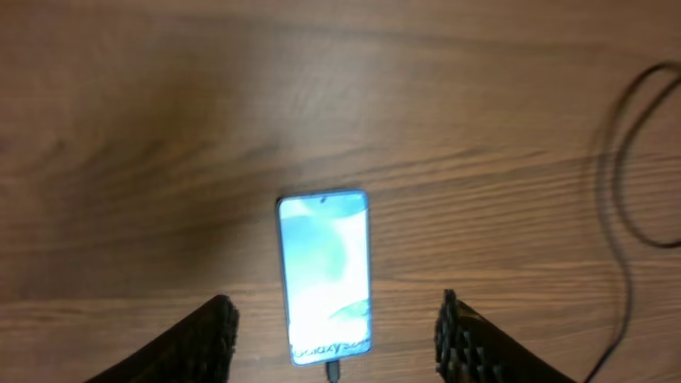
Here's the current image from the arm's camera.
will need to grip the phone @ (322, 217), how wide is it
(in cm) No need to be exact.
8 cm

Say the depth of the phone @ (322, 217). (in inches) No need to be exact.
11 in

